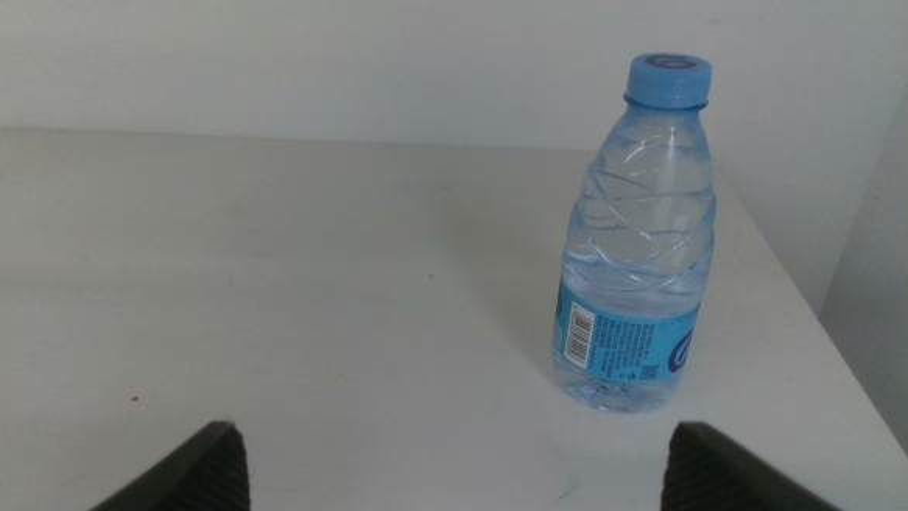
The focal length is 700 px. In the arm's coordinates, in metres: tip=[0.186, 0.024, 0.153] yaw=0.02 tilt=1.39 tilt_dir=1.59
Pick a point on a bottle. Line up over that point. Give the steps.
Bottle: at (637, 248)
Spot straight below the gripper: below the picture
Offset right in the picture: about 0.084 m
Offset up in the picture: about 0.178 m
Picture right, in the arm's axes = (cos(yaw), sin(yaw)) = (cos(0.02), sin(0.02)) = (1.000, 0.020)
Picture up, in the arm's axes = (-sin(yaw), cos(yaw)) = (-0.020, 1.000)
Move = offset right * picture right + offset up * picture up = 0.084 * (1.000, 0.020) + 0.178 * (-0.020, 1.000) = (0.080, 0.180) m
Target = tip + move = (0.186, 0.024) + (0.080, 0.180) = (0.266, 0.204) m
Length of the move = sqrt(0.080^2 + 0.180^2) = 0.197 m
Lined up before moving (within 0.02 m)? 0.197 >= 0.02, so no
